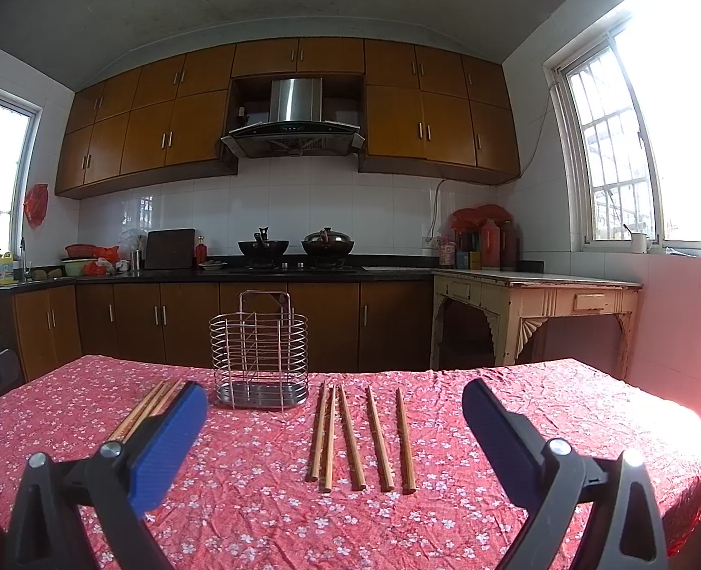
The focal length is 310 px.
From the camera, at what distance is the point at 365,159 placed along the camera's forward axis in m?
1.85

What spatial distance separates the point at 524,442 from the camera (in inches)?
2.67

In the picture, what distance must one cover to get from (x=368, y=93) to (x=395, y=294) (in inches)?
51.41

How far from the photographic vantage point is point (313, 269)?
1.76m

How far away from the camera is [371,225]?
216.9cm

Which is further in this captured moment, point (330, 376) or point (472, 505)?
point (330, 376)

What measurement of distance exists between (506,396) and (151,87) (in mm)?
2659

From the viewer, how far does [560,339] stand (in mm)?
1428

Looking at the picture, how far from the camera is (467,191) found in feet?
7.27

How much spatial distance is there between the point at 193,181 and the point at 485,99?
2265 millimetres

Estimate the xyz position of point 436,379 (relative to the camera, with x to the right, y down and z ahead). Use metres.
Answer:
(0.168, 0.180, 0.557)

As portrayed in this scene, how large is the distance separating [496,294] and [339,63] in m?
1.79

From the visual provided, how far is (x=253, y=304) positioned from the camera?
5.179 ft

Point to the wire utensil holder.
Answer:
(261, 360)

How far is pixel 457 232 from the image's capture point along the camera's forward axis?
2.12 meters

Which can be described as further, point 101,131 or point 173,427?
point 101,131

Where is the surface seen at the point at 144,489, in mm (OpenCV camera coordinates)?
(-54, 54, 54)

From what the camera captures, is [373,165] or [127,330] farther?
[373,165]
